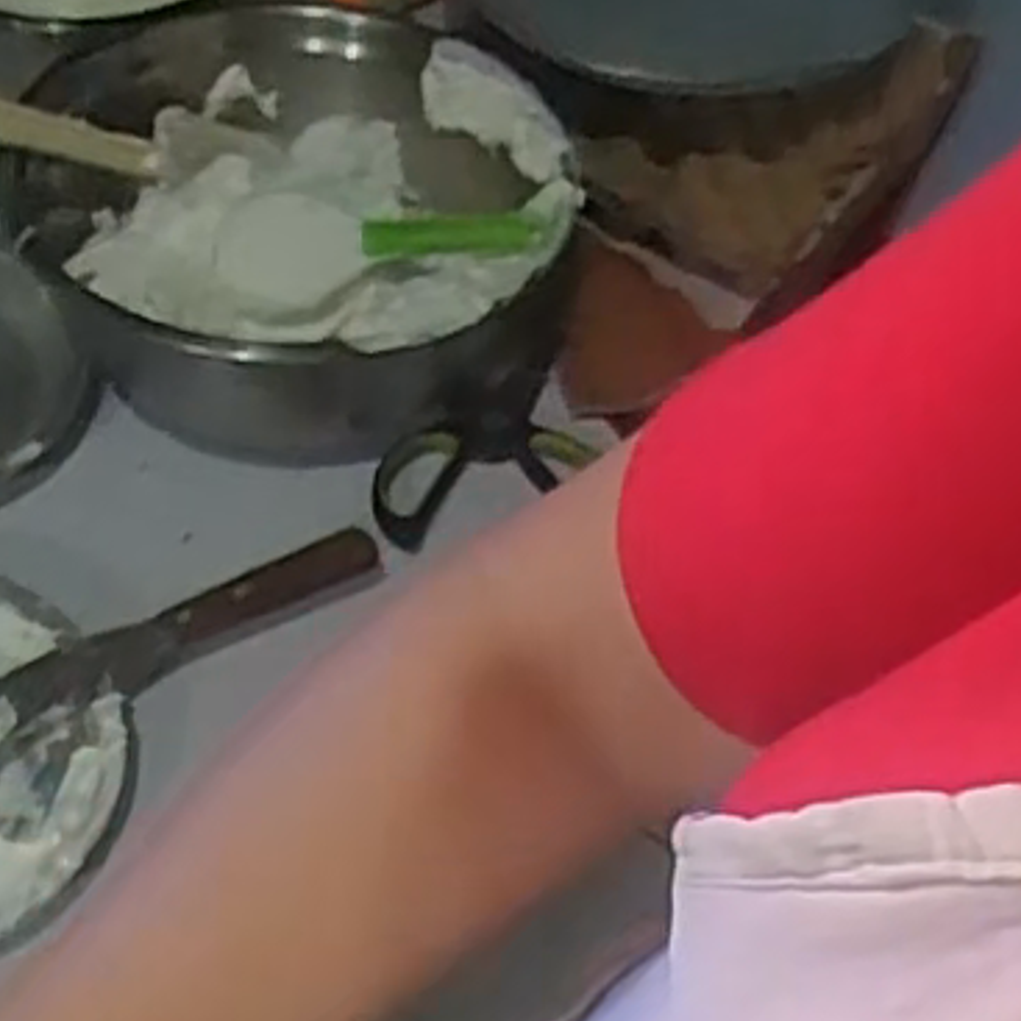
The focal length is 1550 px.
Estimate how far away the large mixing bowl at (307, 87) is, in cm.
88.3
